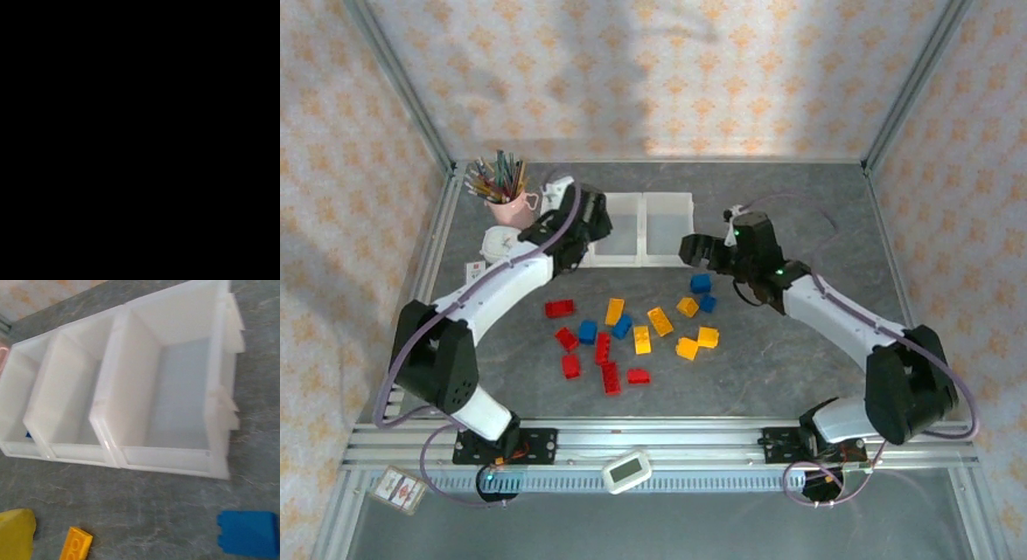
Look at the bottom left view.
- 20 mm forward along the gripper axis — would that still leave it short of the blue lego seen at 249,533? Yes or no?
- Yes.
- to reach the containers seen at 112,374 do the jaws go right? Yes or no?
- No.
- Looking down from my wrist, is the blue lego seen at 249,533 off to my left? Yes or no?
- No.
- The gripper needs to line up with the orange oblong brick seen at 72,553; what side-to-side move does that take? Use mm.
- Left: 102 mm.
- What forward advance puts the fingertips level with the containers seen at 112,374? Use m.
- 0.182 m.
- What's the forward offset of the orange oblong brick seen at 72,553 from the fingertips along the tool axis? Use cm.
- 12.6 cm.
